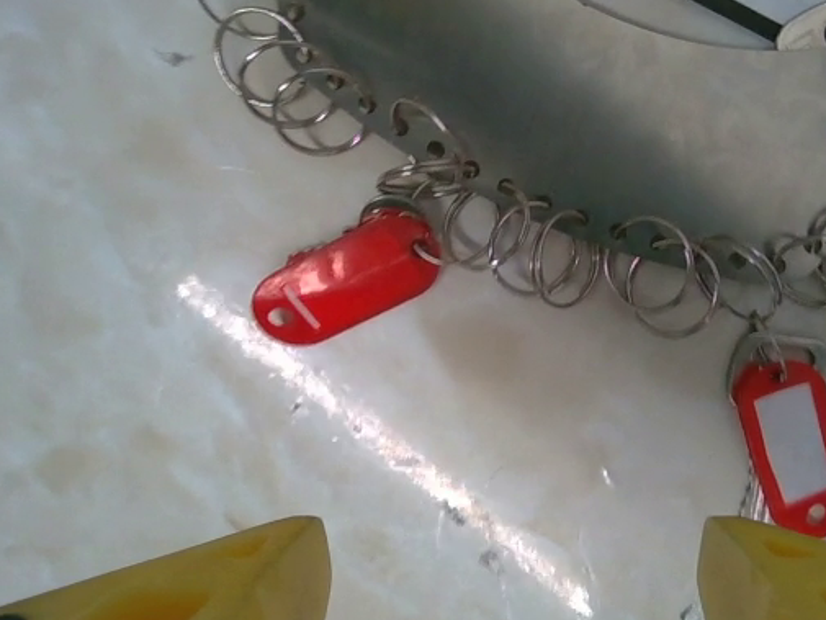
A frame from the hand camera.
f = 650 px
**Question:** Is the loose links most distant from the left or right edge of the photo?
**Answer:** left

**Question:** Were this image turned on its side counterclockwise, would the loose links be shown below or above the plain red key at (347, 278)?
**Answer:** above

